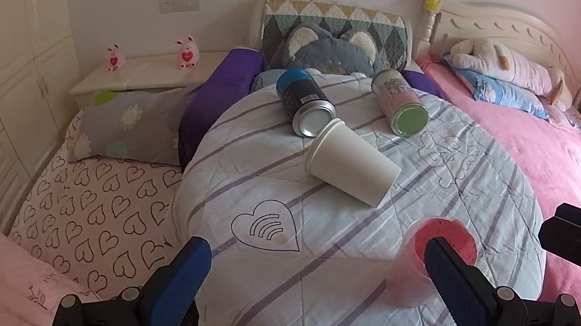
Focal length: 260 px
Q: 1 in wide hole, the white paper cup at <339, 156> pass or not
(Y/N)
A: N
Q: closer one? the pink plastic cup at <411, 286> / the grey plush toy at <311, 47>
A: the pink plastic cup
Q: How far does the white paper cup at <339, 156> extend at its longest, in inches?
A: roughly 3.6 in
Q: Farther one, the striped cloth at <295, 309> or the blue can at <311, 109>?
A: the blue can
